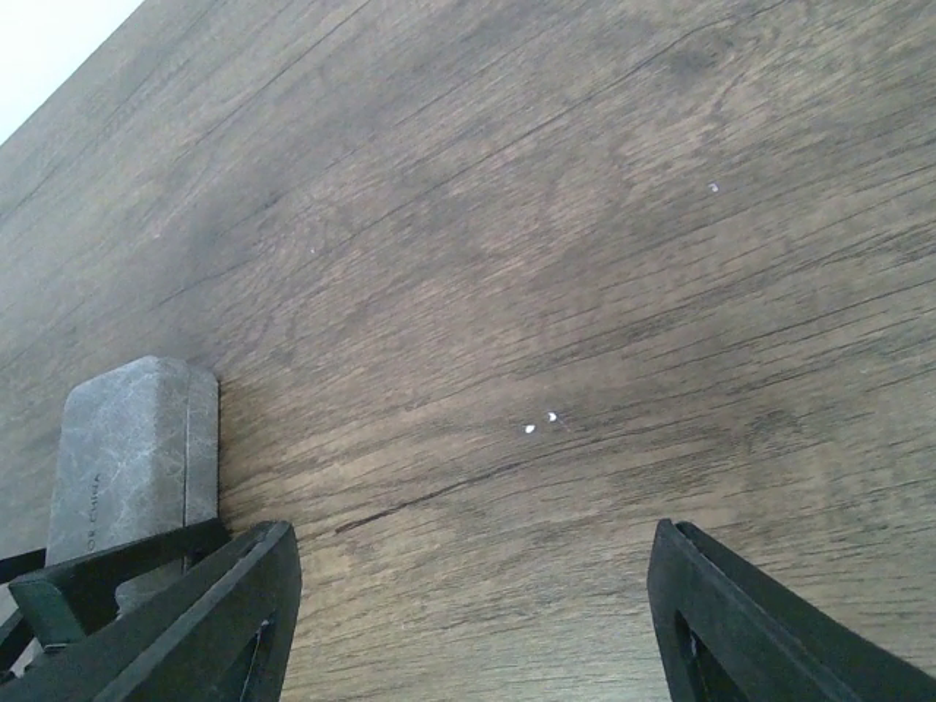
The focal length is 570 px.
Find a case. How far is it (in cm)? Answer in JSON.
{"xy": [133, 455], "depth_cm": 21.7}
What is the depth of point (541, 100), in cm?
20.4
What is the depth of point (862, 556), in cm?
12.8
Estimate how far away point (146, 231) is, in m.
0.322
